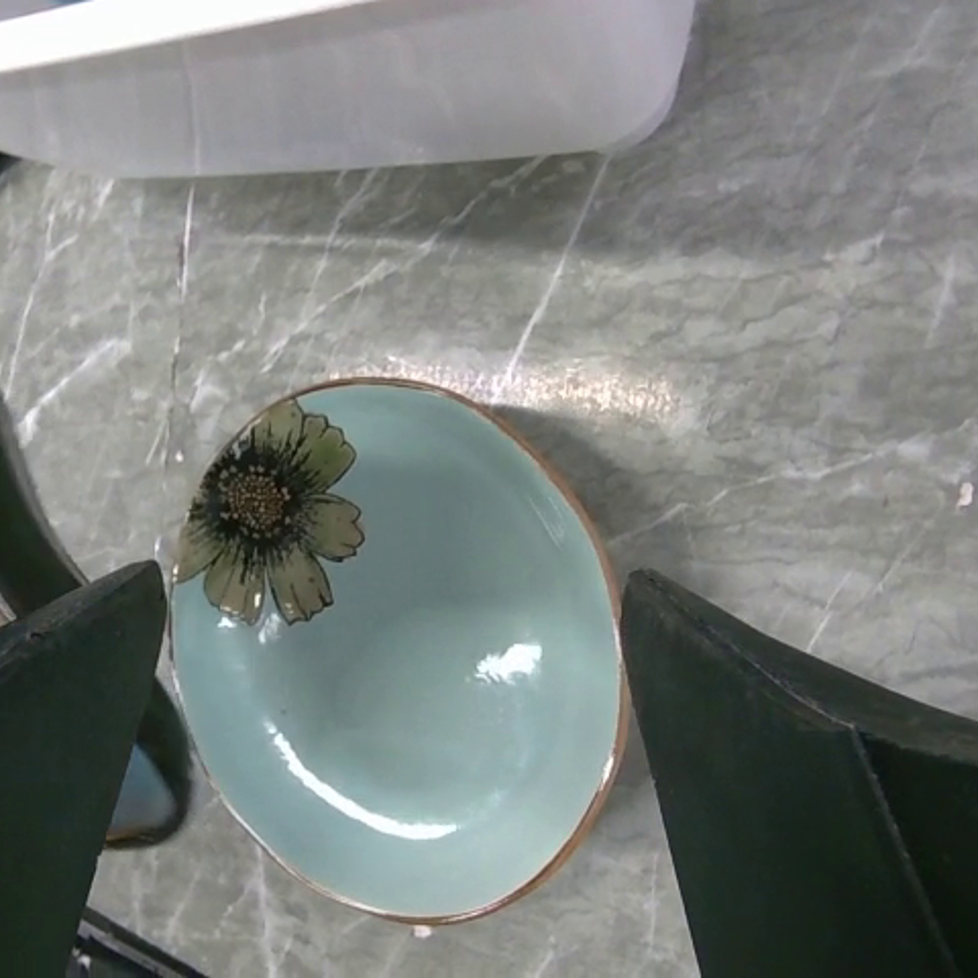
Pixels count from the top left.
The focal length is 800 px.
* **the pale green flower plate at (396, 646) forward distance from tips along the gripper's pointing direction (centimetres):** 6.7
